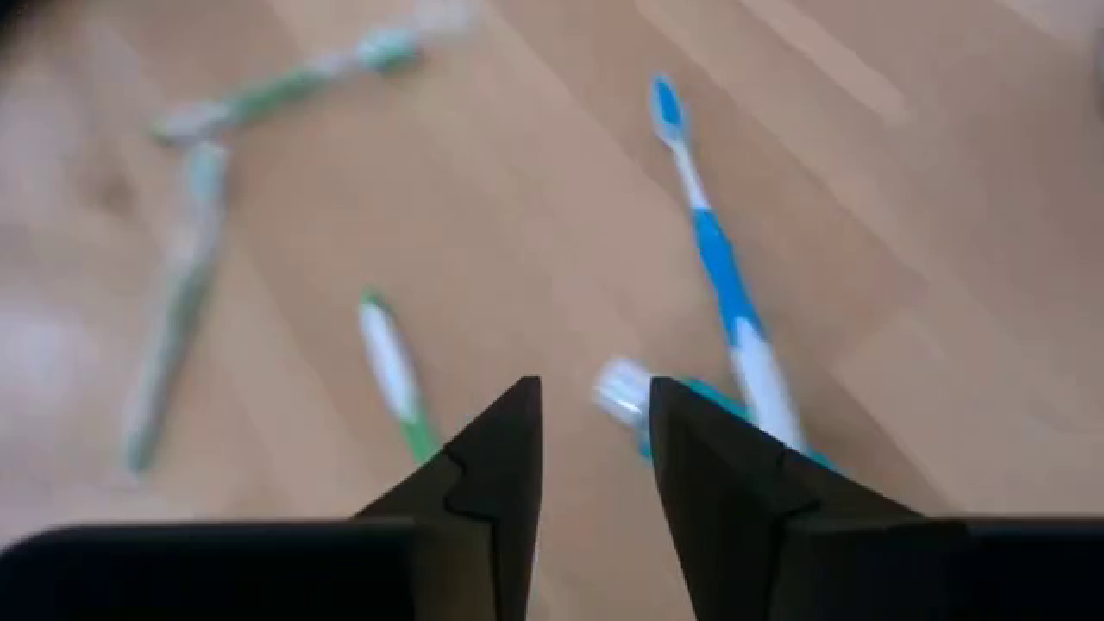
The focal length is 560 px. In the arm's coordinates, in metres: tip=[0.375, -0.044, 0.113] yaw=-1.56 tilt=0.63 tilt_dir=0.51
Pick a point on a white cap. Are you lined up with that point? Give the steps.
White cap: at (623, 387)
Spot straight below the gripper: (679, 406)
Gap right in the image ≈ -0.022 m
Gap up in the image ≈ 0.007 m
Image right, in the arm's axes = (cos(yaw), sin(yaw)) = (cos(-1.56), sin(-1.56)) = (0.011, -1.000)
Image up, in the arm's axes = (-sin(yaw), cos(yaw)) = (1.000, 0.011)
Move = gap right × image right + gap up × image up = -0.022 × (0.011, -1.000) + 0.007 × (1.000, 0.011) = (0.007, 0.022) m
New position = tip + move = (0.375, -0.044) + (0.007, 0.022) = (0.382, -0.022) m
Distance to move = √(0.007² + 0.022²) = 0.023 m
Lined up (within 0.02 m)? 0.023 ≥ 0.02, so no
